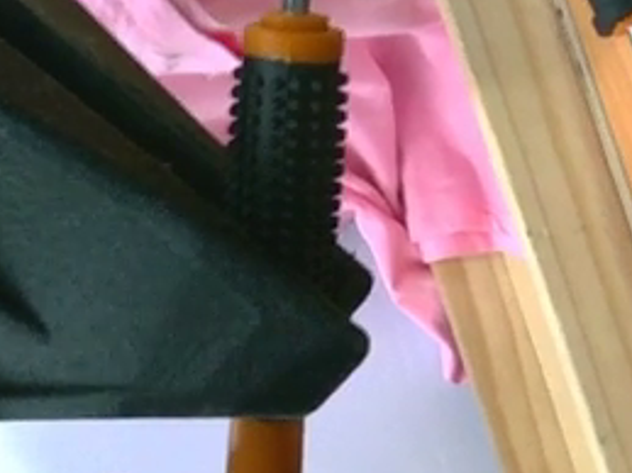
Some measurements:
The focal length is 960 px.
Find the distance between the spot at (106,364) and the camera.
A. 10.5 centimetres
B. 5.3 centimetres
A.

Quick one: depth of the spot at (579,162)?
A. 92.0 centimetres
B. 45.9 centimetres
B.

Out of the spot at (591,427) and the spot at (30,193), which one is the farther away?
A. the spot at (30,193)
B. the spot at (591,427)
B.

